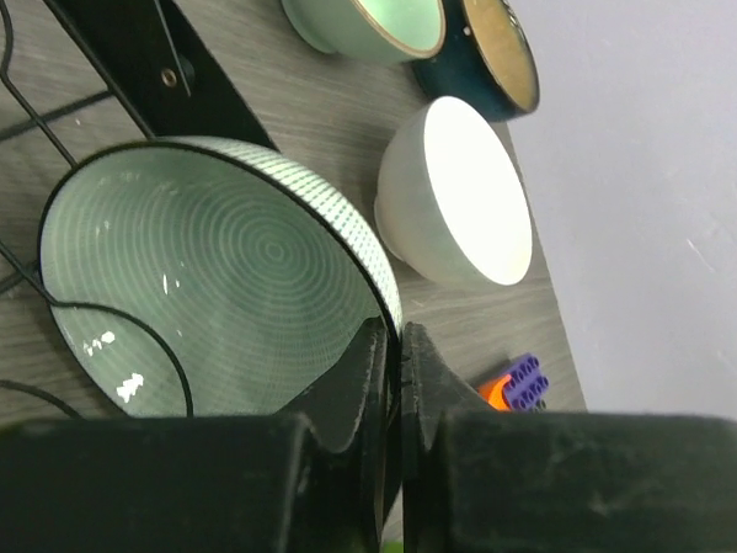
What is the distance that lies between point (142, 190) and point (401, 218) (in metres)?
0.162

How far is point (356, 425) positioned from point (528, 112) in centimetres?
39.3

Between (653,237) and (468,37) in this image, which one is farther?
(653,237)

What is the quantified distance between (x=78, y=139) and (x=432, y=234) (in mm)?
164

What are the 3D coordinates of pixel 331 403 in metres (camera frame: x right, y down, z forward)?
(-0.006, 0.021, 0.088)

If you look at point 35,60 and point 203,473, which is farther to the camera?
point 35,60

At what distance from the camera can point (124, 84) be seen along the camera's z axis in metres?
0.191

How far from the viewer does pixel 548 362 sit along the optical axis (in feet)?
1.554

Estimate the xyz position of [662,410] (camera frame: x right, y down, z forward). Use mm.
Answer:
(282, 129, 491)

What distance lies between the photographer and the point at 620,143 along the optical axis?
507 millimetres

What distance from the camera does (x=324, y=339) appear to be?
0.547 ft

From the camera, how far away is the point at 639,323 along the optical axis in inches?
19.73

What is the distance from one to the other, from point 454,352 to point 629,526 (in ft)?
1.106

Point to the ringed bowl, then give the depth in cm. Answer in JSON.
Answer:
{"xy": [209, 271], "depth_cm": 17.3}

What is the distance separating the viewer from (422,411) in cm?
8.4

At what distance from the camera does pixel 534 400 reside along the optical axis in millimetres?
384

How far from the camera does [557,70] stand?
542 millimetres

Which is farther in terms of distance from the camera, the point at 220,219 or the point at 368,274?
the point at 220,219
